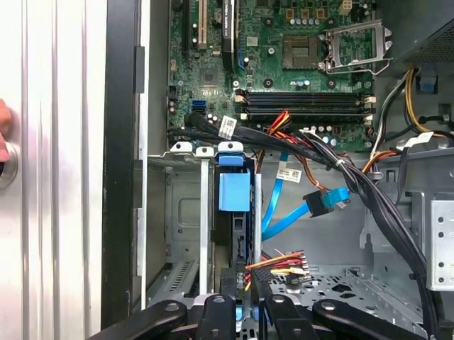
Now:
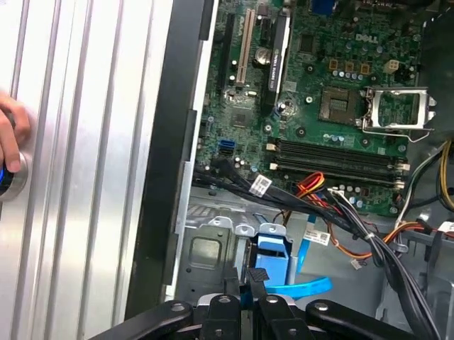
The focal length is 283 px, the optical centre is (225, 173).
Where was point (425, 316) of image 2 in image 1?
[397, 223]
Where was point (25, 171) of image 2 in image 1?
[15, 161]
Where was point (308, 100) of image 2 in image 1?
[270, 52]
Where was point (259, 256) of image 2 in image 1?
[221, 174]
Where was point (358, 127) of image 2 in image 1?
[322, 70]
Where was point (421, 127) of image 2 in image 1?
[381, 59]
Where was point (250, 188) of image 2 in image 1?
[219, 132]
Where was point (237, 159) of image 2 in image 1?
[209, 116]
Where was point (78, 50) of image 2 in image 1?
[48, 39]
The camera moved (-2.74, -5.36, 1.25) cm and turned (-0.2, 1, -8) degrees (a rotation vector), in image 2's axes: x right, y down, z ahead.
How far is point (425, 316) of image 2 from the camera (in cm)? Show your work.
Same point in image 1: (397, 223)
Lens distortion: small
Without the rotation = (397, 223) rotated by (0.2, -1, 8) degrees = (382, 244)
Parallax in y = 244 − 316 = -72 px
Pixels from centre = 244 − 173 = 71 px
Depth = (focal length × move down − pixels from centre × move ahead) ÷ parallax = (283 × (-5.36) − 71 × 1.25) ÷ (-72) = (-1516.88 − 88.75) ÷ (-72) = -1605.63 ÷ (-72) = 22.3 cm
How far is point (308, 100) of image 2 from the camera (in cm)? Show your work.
Same point in image 1: (270, 52)
Lens distortion: small
Without the rotation = (270, 52) rotated by (0.2, -1, 8) degrees = (281, 58)
Parallax in y = 58 − 100 = -42 px
Pixels from centre = 58 − 173 = -115 px
Depth = (focal length × move down − pixels from centre × move ahead) ÷ parallax = (283 × (-5.36) − (-115) × 1.25) ÷ (-42) = (-1516.88 − (-143.75)) ÷ (-42) = -1373.13 ÷ (-42) = 32.7 cm
